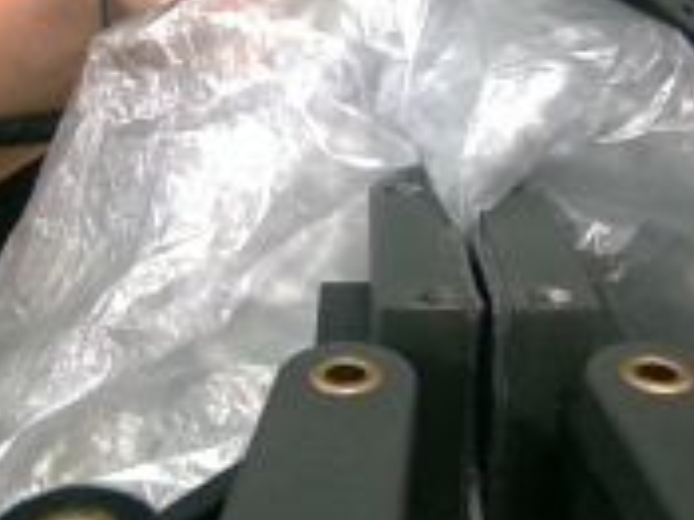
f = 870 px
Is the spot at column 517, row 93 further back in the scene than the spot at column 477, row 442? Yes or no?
Yes.
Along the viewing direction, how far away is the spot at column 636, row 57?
Approximately 4.4 in.
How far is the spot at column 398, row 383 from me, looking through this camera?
Approximately 2.8 in.
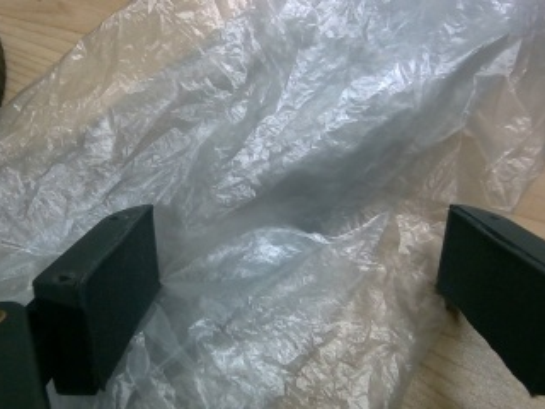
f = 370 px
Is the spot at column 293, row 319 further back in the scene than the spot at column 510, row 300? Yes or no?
Yes.
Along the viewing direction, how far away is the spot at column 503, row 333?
Approximately 2.8 in.
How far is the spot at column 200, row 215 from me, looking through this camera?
Approximately 4.2 in.
